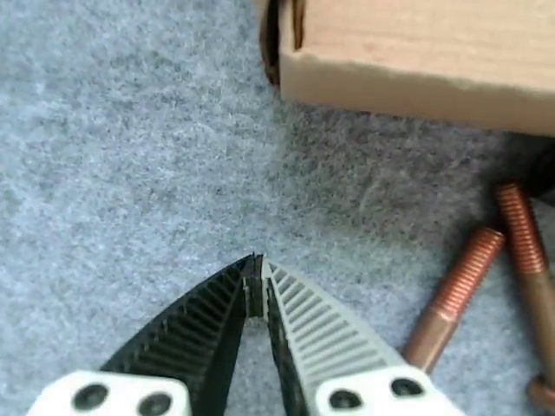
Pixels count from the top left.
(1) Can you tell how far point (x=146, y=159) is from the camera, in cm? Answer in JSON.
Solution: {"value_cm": 11.2}
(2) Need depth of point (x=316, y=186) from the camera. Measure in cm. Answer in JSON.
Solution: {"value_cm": 11.3}
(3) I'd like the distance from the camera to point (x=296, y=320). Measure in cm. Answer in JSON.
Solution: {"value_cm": 9.4}
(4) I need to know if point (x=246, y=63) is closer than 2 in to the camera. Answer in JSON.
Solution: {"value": false}
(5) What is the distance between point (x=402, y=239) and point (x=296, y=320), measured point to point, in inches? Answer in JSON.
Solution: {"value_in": 1.7}
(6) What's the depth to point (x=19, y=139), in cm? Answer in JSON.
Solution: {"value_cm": 11.1}
